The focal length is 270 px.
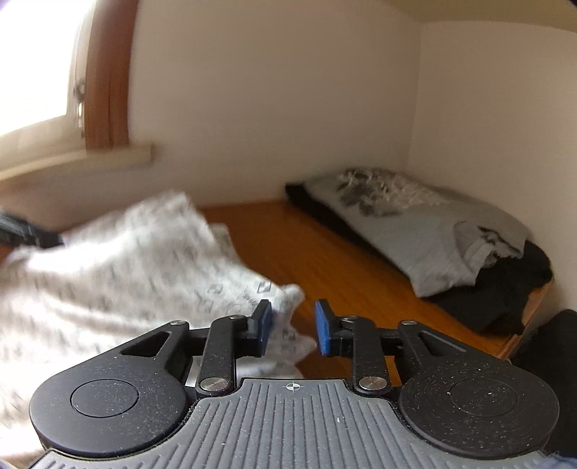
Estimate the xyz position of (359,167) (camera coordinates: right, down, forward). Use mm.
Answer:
(135, -156, 544)

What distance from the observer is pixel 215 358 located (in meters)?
0.07

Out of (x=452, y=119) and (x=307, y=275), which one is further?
(x=452, y=119)

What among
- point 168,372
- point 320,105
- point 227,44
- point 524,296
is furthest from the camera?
point 320,105

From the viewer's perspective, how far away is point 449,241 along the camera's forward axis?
0.875 feet

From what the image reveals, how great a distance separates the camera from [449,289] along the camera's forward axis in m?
0.23

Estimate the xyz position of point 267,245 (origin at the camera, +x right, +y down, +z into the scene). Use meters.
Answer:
(-0.035, 0.005, 0.330)

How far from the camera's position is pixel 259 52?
13.96 inches

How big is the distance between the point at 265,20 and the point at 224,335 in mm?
463

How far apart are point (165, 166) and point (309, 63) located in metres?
0.30

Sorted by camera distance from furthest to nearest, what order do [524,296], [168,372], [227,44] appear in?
[227,44]
[524,296]
[168,372]

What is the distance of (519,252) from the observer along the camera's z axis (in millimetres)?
305

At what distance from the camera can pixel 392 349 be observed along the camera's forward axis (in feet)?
0.26

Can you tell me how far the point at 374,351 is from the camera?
71 millimetres

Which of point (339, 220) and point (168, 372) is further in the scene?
point (339, 220)

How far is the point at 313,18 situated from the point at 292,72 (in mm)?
120

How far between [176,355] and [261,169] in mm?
414

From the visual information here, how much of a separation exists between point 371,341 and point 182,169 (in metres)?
0.40

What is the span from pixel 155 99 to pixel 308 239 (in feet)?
1.01

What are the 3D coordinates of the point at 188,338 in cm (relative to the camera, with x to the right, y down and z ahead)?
(-3.7, 3.4, 8.3)

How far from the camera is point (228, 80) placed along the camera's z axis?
1.172ft

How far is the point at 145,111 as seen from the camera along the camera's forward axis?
1.044 feet

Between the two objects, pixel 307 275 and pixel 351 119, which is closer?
pixel 307 275
